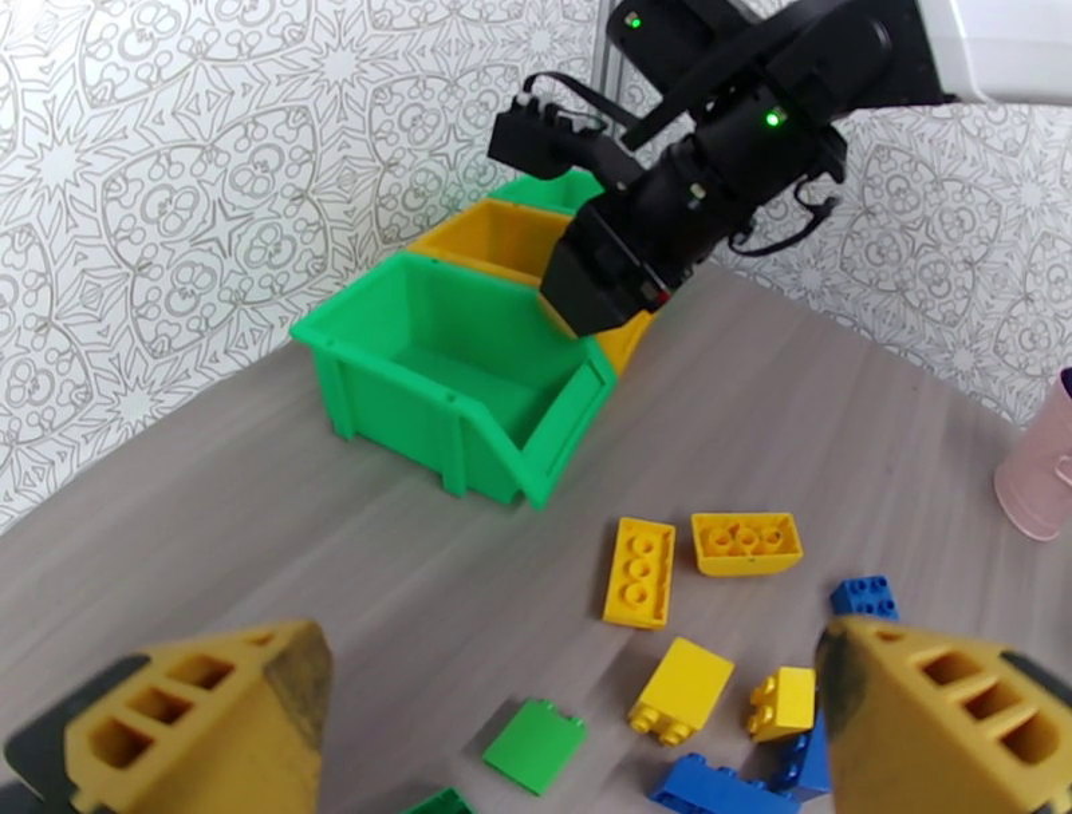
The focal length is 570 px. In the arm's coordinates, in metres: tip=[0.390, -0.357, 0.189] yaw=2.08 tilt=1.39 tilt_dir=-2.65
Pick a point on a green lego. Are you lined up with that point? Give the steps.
Green lego: at (538, 742)
Where the gripper would land if lowered straight down: (532, 800)
Error right in the picture ≈ 0.002 m
Error up in the picture ≈ 0.029 m
Picture right, in the arm's axes = (cos(yaw), sin(yaw)) = (cos(2.08), sin(2.08)) = (-0.487, 0.873)
Picture up, in the arm's axes = (-sin(yaw), cos(yaw)) = (-0.873, -0.487)
Move = error right · picture right + error up · picture up = 0.002 · (-0.487, 0.873) + 0.029 · (-0.873, -0.487) = (-0.026, -0.012) m
New position = tip + move = (0.390, -0.357) + (-0.026, -0.012) = (0.364, -0.369) m
Distance to move = √((-0.026)² + (-0.012)²) = 0.029 m
Lined up (within 0.02 m)? 0.029 ≥ 0.02, so no
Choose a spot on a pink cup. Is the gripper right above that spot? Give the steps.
Pink cup: at (1025, 485)
Where the gripper would land if lowered straight down: (532, 800)
Error right in the picture ≈ 0.384 m
Error up in the picture ≈ 0.160 m
Picture right, in the arm's axes = (cos(yaw), sin(yaw)) = (cos(2.08), sin(2.08)) = (-0.487, 0.873)
Picture up, in the arm's axes = (-sin(yaw), cos(yaw)) = (-0.873, -0.487)
Move = error right · picture right + error up · picture up = 0.384 · (-0.487, 0.873) + 0.160 · (-0.873, -0.487) = (-0.327, 0.257) m
New position = tip + move = (0.390, -0.357) + (-0.327, 0.257) = (0.063, -0.100) m
Distance to move = √((-0.327)² + 0.257²) = 0.416 m
Lined up (within 0.02 m)? 0.416 ≥ 0.02, so no
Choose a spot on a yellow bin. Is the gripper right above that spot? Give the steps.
Yellow bin: at (500, 238)
Where the gripper would land if lowered straight down: (532, 800)
Error right in the picture ≈ -0.044 m
Error up in the picture ≈ 0.420 m
Picture right, in the arm's axes = (cos(yaw), sin(yaw)) = (cos(2.08), sin(2.08)) = (-0.487, 0.873)
Picture up, in the arm's axes = (-sin(yaw), cos(yaw)) = (-0.873, -0.487)
Move = error right · picture right + error up · picture up = -0.044 · (-0.487, 0.873) + 0.420 · (-0.873, -0.487) = (-0.345, -0.243) m
New position = tip + move = (0.390, -0.357) + (-0.345, -0.243) = (0.045, -0.600) m
Distance to move = √((-0.345)² + (-0.243)²) = 0.422 m
Lined up (within 0.02 m)? 0.422 ≥ 0.02, so no
